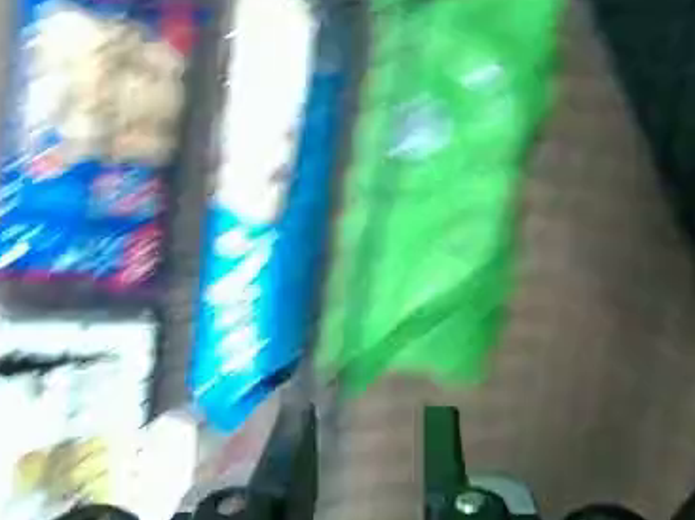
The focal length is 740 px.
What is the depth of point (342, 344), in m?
0.196
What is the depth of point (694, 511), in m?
0.897
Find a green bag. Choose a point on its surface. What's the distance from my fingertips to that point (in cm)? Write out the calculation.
Where the fingertips would meet: at (374, 439), depth ~ 15.6 cm
Green bag: at (456, 93), depth ~ 19.7 cm
Ahead = object depth - fingertip depth = 19.7 - 15.6 = 4.1 cm
Right of the fingertips ~ 2.0 cm
Down from the fingertips ~ -7.8 cm
Total distance = sqrt(ahead**2 + right**2 + down**2) = sqrt(4.1**2 + 2.0**2 + (-7.8)**2) = 9.0 cm
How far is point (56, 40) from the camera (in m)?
0.454
